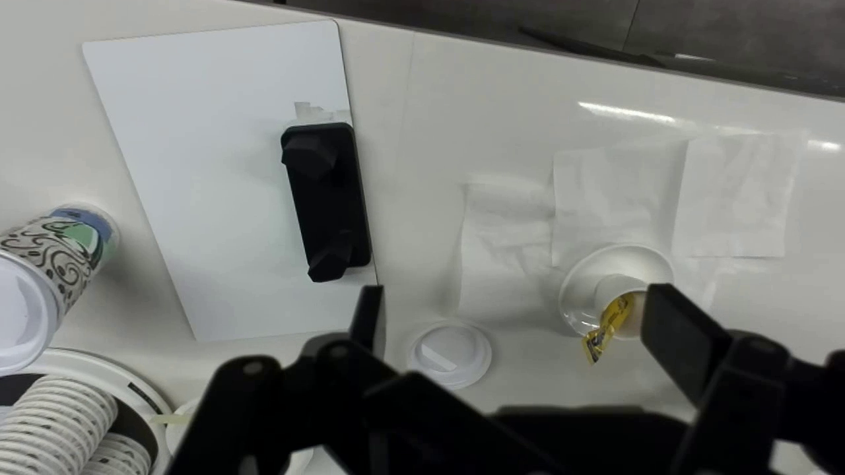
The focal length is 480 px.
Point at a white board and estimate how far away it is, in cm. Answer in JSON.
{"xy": [201, 91], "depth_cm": 40.6}
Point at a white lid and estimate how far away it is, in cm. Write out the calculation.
Location: (450, 355)
Edges: (420, 336), (486, 371)
Size in pixels = sqrt((486 - 420)^2 + (371 - 336)^2) = 75 px
True size: about 8.8 cm
Depth = focal length * true size / size in pixels = 480 * 8.8 / 75 = 56.3 cm
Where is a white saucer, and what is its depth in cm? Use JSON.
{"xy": [635, 261], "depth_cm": 48.6}
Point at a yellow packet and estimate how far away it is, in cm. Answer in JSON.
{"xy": [597, 338], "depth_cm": 44.1}
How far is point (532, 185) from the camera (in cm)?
45.7
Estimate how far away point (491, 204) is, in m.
0.463
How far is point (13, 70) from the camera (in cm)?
39.6
